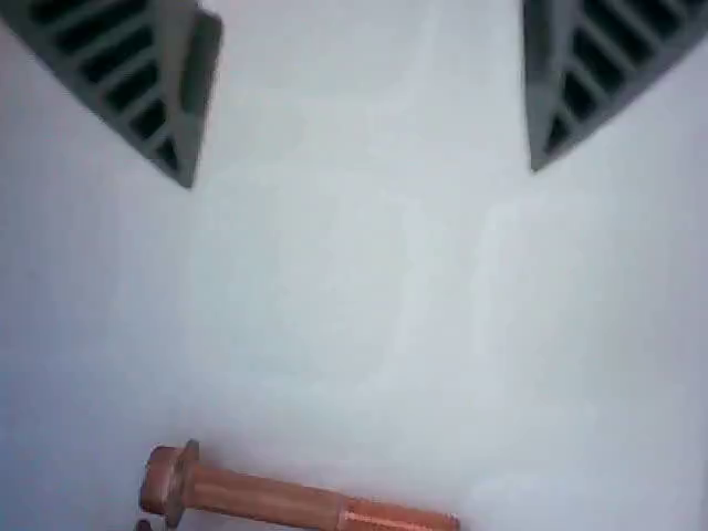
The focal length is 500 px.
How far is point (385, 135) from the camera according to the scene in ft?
0.73

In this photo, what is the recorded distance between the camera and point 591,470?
222 mm

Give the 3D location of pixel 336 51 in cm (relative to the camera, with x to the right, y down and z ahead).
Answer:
(-0.7, -9.4, 22.0)

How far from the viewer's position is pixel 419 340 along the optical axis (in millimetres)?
224

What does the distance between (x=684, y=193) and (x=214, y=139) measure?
8.10 inches

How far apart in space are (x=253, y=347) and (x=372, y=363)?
5.5cm

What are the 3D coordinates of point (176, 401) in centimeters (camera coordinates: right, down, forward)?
(-8.2, 6.3, 23.3)

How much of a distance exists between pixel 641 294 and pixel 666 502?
0.09 m

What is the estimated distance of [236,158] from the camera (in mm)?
226

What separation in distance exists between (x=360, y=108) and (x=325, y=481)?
0.555 ft

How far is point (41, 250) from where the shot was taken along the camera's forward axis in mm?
233

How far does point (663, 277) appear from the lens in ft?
0.71

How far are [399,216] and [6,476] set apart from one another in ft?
0.74

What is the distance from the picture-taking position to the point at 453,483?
0.740ft

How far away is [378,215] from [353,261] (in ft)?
0.08

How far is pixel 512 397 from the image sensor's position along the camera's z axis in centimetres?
22.3

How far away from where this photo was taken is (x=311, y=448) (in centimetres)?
22.9

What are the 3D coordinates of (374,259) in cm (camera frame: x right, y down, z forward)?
(0.9, -0.3, 22.4)
